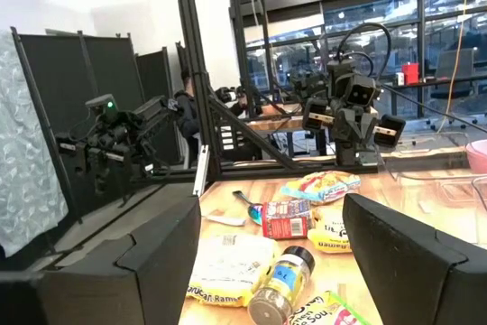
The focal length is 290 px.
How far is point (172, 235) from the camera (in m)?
0.08
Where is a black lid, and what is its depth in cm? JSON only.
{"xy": [298, 251], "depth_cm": 36.7}
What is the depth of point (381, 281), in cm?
8.9
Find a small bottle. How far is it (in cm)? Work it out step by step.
Position in the image: (271, 303)
Edge pixels: (268, 278), (297, 297)
Size in pixels = √((297 − 268)² + (297 − 278)²) = 35 px
Real size ≈ 3.7 cm
Distance = focal length × real size / size in pixels = 290 × 3.7 / 35 = 30.7 cm
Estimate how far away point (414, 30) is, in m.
4.13
